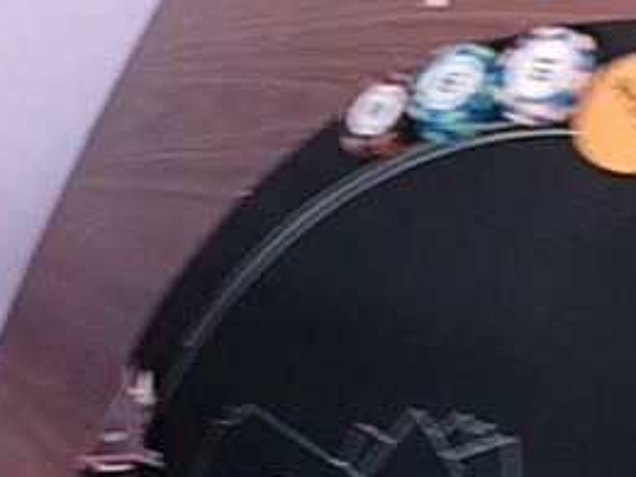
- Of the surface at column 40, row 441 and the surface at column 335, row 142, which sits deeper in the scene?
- The surface at column 40, row 441
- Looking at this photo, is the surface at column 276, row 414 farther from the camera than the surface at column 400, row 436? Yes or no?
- Yes
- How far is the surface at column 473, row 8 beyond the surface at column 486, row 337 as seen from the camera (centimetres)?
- 8.8 cm
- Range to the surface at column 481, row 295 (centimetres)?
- 29.1 cm
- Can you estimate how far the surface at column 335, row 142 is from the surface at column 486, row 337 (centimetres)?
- 15.0 cm
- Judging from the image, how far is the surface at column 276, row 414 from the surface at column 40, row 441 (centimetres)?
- 23.9 cm
